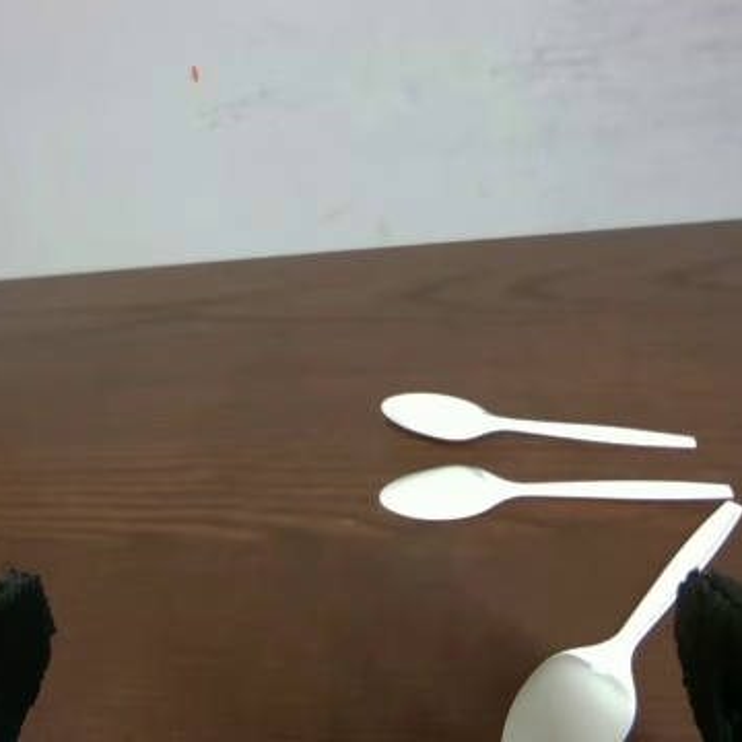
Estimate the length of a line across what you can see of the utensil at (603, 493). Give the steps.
Actual span ≈ 17.0 cm
Edge pixels: (380, 493), (732, 493)
Span in the image = 732 - 380 = 352 px
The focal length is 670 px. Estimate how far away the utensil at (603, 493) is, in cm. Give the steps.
Depth = focal length * actual span / span in the image = 670 * 17.0 / 352 = 32.4 cm
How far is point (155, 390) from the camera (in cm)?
45.9
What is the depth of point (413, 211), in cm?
58.0
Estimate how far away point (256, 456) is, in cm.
38.6
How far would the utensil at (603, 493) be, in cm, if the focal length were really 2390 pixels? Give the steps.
Depth = focal length * actual span / span in the image = 2390 * 17.0 / 352 = 115.4 cm
